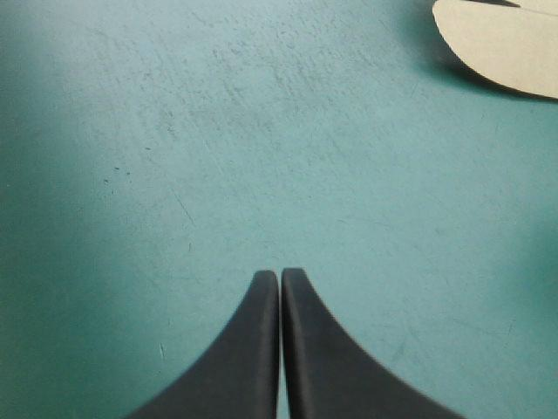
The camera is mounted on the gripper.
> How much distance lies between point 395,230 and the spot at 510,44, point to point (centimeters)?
26.0
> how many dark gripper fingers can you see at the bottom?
two
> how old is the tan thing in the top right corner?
i can't tell its age from a photo.
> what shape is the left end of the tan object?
rounded
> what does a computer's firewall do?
filters network traffic
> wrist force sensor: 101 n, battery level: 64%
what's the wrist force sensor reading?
the wrist force sensor reads 101 n.
